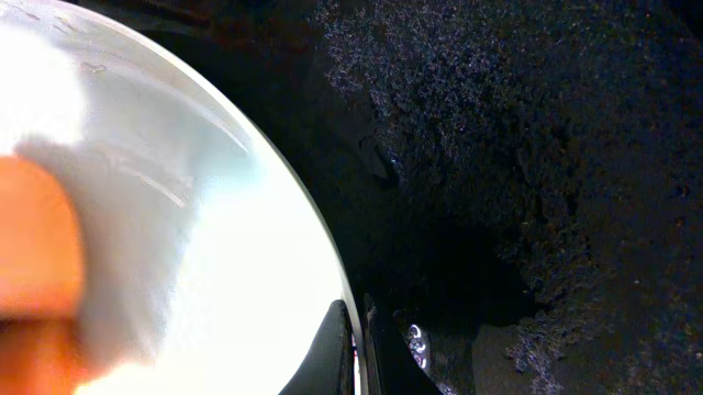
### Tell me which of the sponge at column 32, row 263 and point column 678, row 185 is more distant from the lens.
The sponge at column 32, row 263.

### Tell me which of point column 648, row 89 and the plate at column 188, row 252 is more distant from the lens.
The plate at column 188, row 252.

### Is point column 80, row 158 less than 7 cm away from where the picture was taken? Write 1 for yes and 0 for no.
0

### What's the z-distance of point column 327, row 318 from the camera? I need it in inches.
About 3.2 in.

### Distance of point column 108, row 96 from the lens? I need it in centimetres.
About 10.8 cm.

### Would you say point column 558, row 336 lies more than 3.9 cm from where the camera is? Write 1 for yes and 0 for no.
1

